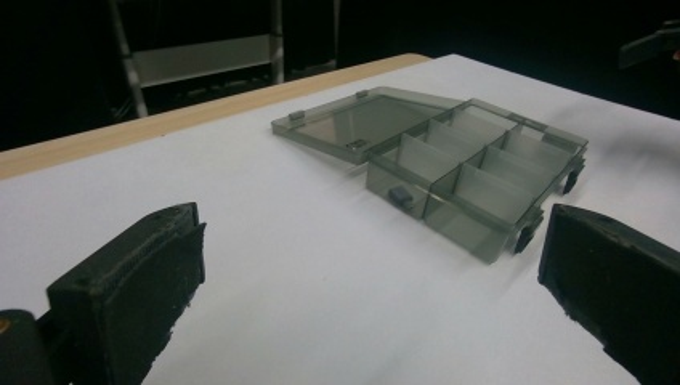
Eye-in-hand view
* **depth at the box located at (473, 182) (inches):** 11.3
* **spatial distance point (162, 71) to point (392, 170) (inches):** 66.4
